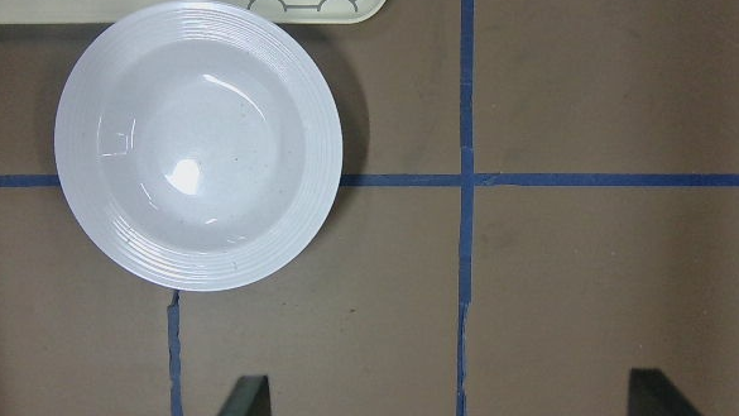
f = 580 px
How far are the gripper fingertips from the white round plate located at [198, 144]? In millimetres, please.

370 millimetres

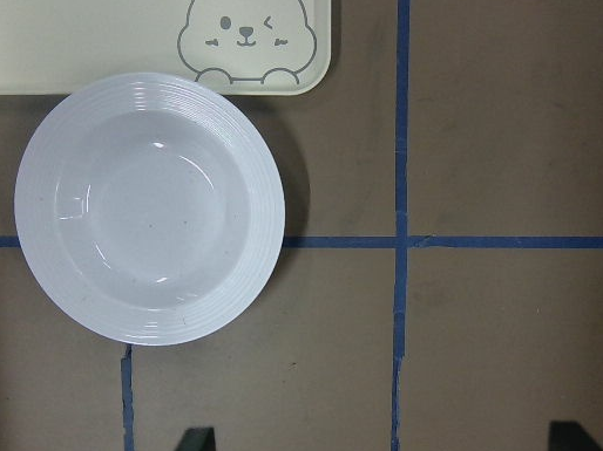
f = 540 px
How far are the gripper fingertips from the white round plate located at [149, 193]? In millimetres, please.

368 millimetres

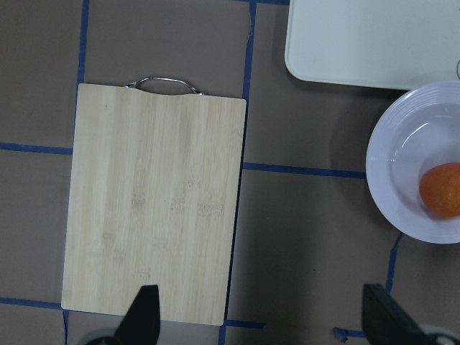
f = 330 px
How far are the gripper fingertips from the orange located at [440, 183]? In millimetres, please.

382 millimetres

